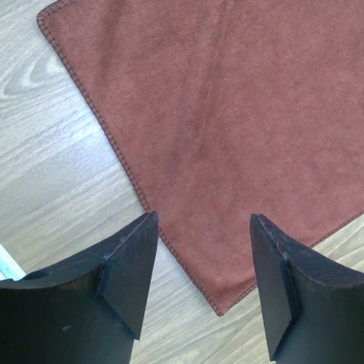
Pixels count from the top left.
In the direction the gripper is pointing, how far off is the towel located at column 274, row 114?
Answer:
around 0.136 m
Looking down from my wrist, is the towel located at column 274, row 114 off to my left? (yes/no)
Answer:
no
